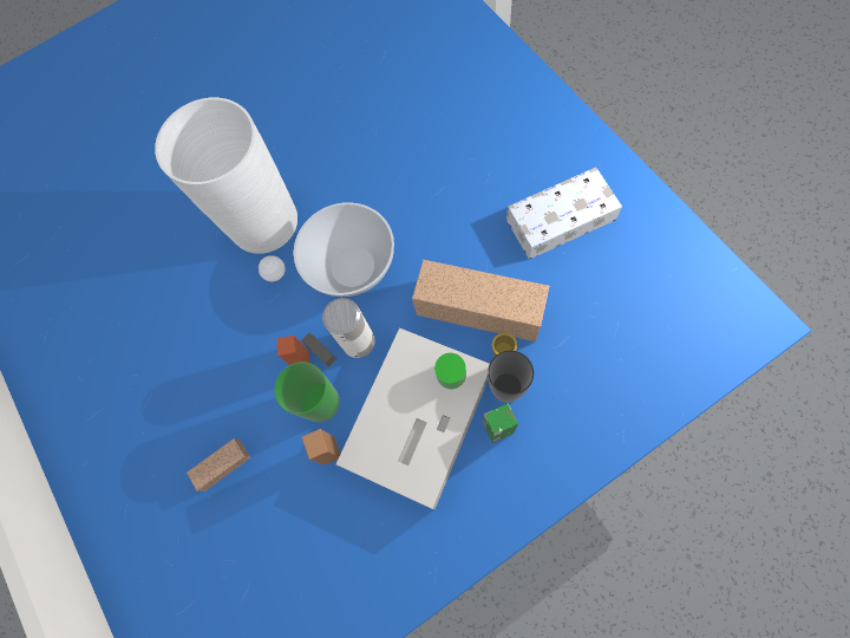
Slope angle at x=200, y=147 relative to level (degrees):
88°
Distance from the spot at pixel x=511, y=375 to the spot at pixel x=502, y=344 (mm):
51 mm
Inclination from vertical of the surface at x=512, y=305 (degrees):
90°
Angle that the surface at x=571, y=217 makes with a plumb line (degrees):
90°
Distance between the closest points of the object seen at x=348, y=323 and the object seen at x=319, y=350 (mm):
17 mm
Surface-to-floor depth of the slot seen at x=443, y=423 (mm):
10 mm
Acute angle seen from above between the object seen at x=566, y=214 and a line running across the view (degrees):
24°
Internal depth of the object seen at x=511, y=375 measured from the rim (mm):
96 mm
